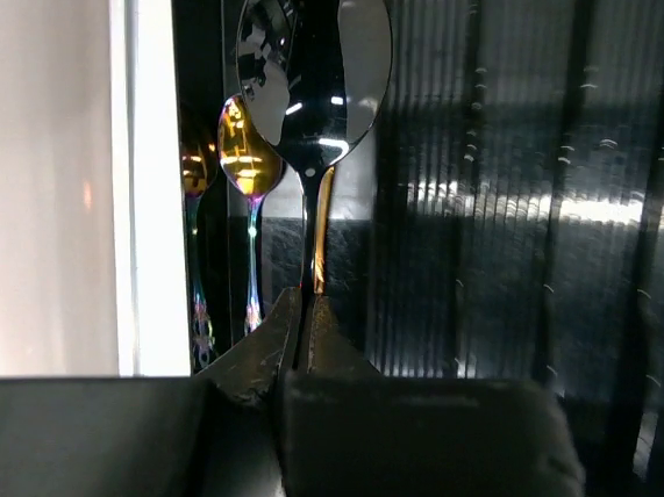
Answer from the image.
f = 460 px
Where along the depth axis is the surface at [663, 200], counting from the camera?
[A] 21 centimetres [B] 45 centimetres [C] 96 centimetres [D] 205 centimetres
[A]
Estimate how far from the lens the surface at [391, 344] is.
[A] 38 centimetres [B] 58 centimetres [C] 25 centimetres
[C]
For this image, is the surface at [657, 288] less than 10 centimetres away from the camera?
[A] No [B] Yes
[A]
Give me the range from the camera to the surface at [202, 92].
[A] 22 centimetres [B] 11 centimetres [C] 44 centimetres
[A]
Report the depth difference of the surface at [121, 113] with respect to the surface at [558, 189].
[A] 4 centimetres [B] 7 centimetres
[A]
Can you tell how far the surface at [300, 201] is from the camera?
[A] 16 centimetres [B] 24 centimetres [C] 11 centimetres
[B]
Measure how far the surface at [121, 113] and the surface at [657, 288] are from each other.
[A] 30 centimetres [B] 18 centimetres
[A]
